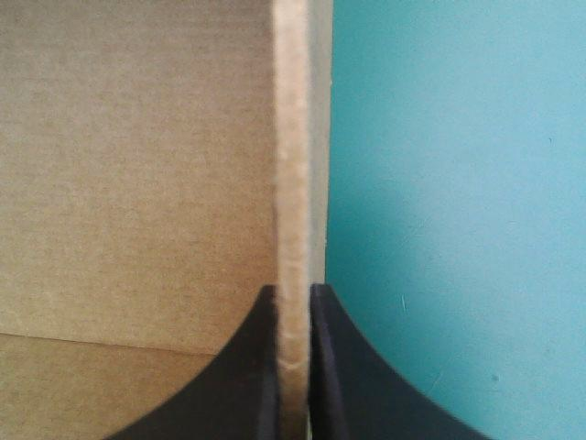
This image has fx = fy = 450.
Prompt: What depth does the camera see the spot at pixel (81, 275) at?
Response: 188 mm.

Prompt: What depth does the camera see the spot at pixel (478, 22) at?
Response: 358 mm.

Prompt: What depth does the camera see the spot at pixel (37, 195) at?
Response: 181 mm.

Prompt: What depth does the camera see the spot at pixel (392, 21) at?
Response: 381 mm.

